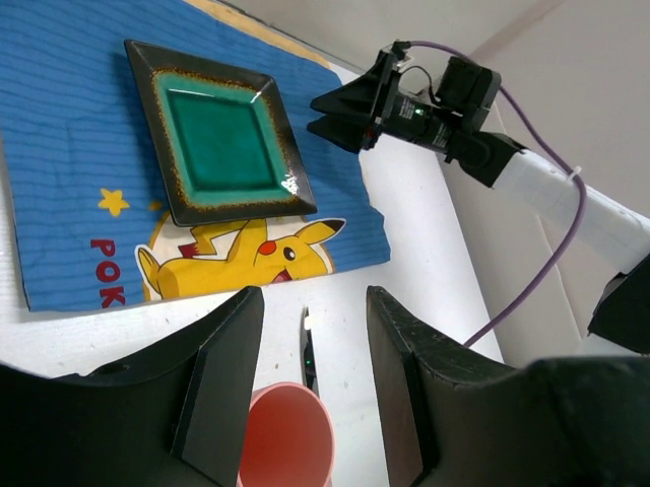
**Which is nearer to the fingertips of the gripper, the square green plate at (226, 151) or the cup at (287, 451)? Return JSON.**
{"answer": "cup"}

